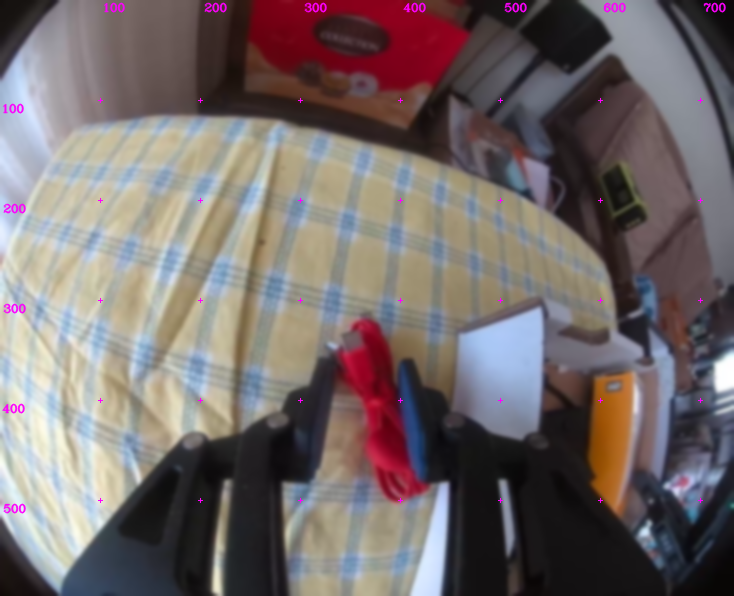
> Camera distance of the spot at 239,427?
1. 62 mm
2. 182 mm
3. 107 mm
3. 107 mm
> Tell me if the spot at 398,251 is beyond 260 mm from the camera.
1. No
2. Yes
1. No
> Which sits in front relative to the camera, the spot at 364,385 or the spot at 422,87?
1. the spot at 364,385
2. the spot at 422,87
1. the spot at 364,385
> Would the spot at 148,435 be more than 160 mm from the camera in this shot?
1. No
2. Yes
1. No
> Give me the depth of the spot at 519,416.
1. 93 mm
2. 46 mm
1. 93 mm
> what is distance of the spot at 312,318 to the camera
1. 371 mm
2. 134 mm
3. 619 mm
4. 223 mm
2. 134 mm
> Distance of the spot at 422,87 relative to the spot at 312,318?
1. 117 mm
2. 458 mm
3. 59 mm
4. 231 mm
2. 458 mm
